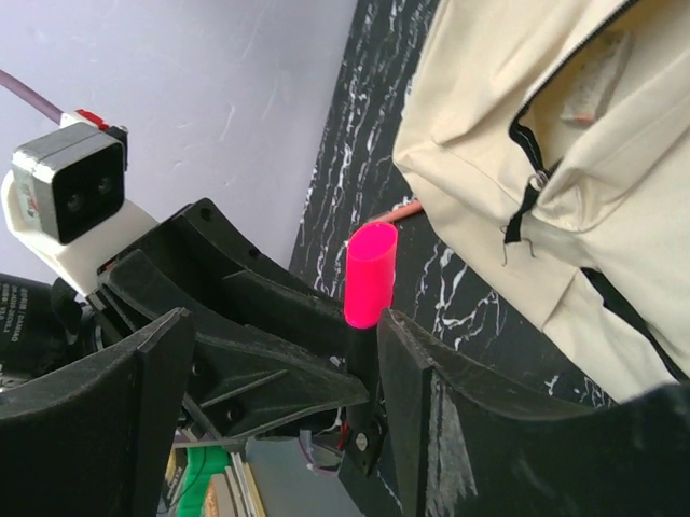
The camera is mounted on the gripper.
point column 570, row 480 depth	4.8 centimetres
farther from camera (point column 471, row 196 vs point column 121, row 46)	point column 121, row 46
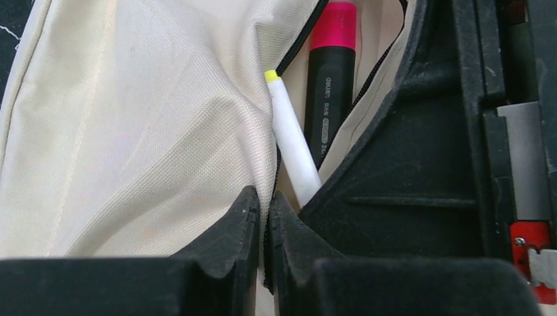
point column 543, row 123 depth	8.1 centimetres
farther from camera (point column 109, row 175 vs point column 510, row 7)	point column 109, row 175
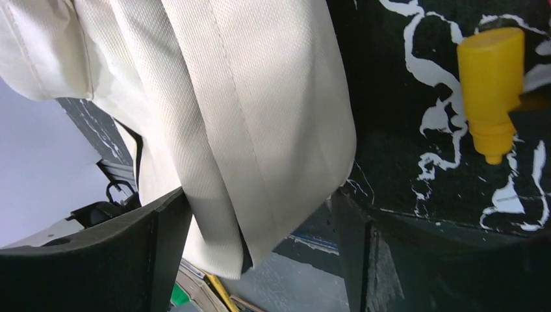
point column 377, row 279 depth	8.5 centimetres
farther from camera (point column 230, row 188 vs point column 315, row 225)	point column 315, row 225
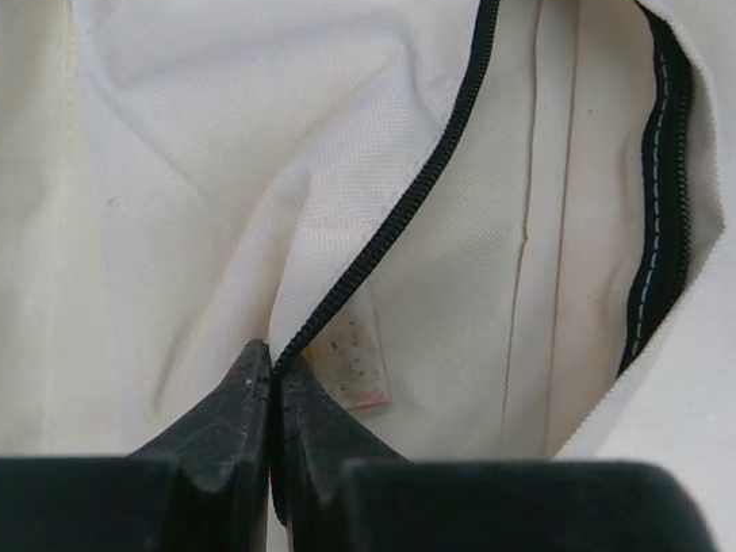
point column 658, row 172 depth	17.6 centimetres
